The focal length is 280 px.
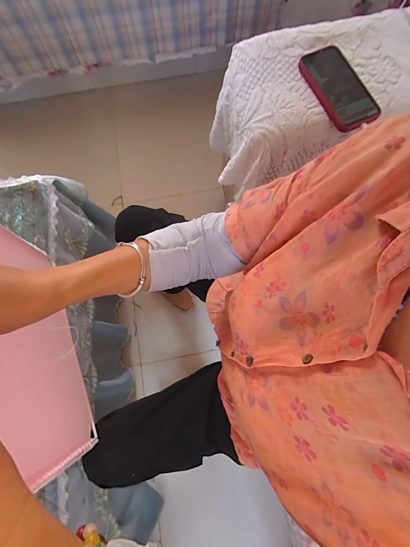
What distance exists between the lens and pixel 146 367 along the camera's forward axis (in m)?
0.914

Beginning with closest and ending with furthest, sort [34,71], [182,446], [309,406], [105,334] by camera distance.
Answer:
[309,406] → [182,446] → [105,334] → [34,71]

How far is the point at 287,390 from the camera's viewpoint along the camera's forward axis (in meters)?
0.236

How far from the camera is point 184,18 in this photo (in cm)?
85.6

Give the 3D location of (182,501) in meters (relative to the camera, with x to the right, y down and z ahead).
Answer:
(-0.072, 0.737, 0.895)

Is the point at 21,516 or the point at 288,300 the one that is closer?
the point at 21,516

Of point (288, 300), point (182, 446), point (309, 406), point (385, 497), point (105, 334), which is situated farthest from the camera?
point (105, 334)

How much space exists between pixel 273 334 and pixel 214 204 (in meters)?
0.897

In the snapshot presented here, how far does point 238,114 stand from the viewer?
1.821 ft

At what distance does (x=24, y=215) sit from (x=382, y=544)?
719 millimetres

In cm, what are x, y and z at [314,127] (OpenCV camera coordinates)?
(19.7, -26.2, 49.8)

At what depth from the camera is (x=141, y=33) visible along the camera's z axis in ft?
2.817

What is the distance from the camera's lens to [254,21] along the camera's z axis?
2.918 feet

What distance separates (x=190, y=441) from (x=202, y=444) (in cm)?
2.3

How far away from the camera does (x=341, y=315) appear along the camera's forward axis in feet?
0.682

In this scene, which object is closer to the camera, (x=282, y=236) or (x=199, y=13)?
(x=282, y=236)

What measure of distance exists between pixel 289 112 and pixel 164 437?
0.620 meters

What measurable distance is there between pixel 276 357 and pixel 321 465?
3.37 inches

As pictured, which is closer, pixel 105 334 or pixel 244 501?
pixel 105 334

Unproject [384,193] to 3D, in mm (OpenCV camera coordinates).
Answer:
(132, -59, 203)

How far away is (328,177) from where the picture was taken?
23.0cm

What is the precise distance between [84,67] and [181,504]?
1.473 m

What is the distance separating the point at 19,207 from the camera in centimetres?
60.1
